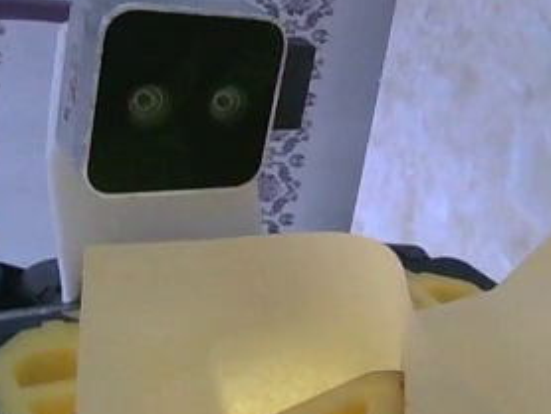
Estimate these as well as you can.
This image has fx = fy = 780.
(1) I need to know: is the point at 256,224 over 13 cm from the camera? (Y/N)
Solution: Y
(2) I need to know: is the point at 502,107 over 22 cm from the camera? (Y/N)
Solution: Y
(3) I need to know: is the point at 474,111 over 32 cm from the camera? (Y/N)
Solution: Y
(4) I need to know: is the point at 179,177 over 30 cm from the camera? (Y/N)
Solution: N
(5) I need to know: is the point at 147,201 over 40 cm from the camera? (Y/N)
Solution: N
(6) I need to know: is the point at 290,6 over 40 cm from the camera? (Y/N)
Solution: Y
